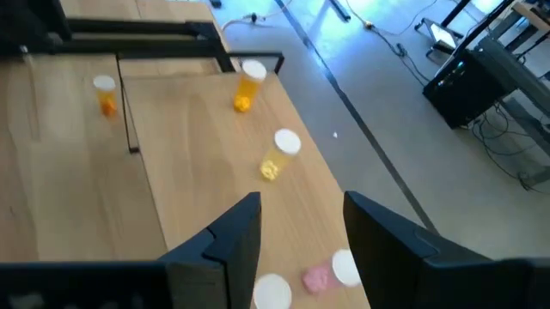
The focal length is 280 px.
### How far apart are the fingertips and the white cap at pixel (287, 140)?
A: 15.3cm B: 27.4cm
A

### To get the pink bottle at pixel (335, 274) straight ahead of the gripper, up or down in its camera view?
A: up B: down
B

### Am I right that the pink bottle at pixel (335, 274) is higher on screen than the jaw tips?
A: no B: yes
A

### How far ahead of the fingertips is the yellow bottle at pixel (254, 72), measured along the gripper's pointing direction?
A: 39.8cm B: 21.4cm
B

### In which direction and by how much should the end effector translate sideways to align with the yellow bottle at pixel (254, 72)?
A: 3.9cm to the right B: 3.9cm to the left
B

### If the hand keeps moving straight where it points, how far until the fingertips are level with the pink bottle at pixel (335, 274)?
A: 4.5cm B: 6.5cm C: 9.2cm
B

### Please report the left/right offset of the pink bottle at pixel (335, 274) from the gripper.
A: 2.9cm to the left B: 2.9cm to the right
B

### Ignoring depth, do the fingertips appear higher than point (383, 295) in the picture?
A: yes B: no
A

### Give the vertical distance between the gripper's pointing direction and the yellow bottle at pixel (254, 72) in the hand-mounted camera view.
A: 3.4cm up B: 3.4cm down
A

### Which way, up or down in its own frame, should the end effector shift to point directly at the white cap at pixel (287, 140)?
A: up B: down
B

